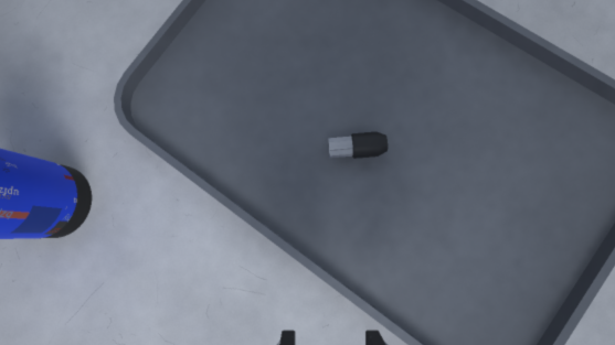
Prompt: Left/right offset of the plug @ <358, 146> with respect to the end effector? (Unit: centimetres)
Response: 2.2 cm right

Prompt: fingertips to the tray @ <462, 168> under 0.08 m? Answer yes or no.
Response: no

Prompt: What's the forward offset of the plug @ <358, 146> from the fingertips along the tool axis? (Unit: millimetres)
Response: 71 mm

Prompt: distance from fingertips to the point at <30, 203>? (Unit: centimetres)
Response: 17.6 cm

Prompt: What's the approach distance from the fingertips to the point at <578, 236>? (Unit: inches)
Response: 2.7 in

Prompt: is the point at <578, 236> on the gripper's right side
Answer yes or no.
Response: yes

